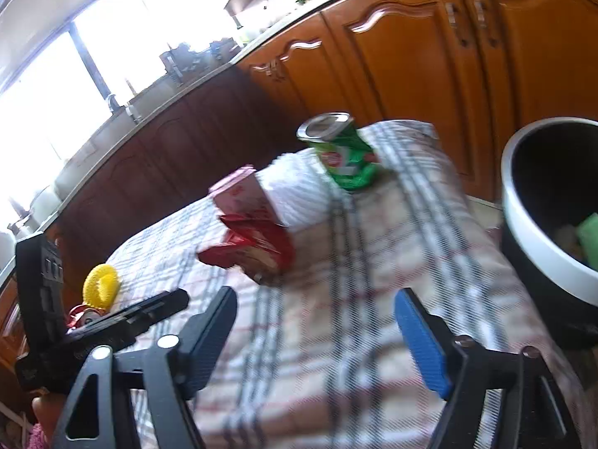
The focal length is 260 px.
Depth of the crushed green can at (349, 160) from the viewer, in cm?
approx. 26 cm
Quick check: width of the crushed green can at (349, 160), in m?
approx. 0.09 m
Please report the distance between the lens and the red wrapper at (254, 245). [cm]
approx. 20 cm
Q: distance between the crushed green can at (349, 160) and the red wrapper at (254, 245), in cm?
approx. 13 cm
